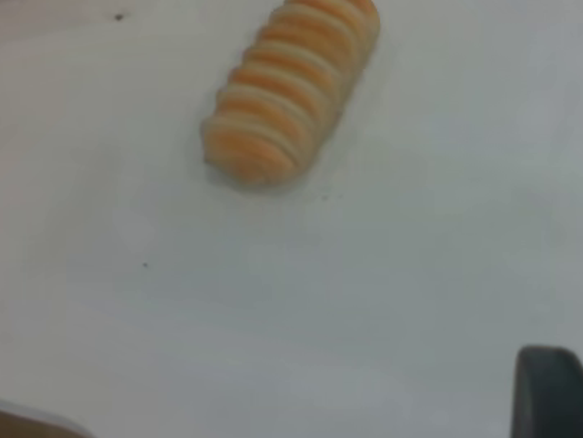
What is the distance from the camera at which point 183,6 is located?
0.556 m

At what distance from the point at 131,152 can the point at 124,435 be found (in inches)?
6.33

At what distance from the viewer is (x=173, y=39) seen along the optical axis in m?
0.542

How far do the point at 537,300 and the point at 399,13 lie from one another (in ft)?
0.688

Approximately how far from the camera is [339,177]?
0.498 m

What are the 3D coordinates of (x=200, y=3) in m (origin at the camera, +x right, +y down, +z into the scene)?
(-0.058, -0.137, 0.558)

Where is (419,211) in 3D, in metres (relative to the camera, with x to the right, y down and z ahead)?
(0.072, -0.004, 0.489)

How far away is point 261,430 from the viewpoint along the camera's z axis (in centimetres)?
42.8

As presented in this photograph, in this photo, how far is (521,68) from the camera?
1.774ft

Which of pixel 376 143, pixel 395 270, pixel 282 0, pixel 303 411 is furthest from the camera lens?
pixel 282 0

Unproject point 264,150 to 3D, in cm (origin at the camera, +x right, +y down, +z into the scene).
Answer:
(-1.4, -3.6, 46.1)

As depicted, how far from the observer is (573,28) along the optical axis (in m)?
0.558

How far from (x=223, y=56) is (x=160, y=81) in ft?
0.138

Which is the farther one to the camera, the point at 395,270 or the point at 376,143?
the point at 376,143

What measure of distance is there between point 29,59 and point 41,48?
0.011m

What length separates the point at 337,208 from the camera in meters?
0.488

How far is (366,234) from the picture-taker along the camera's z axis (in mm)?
481

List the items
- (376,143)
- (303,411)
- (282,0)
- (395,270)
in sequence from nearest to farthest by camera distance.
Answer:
1. (303,411)
2. (395,270)
3. (376,143)
4. (282,0)

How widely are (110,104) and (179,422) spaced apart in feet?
0.638

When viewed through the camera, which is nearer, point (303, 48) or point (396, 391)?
point (396, 391)

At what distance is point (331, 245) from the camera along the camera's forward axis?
47.7cm

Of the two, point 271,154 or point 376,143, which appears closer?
point 271,154

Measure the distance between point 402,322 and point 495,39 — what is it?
207 mm
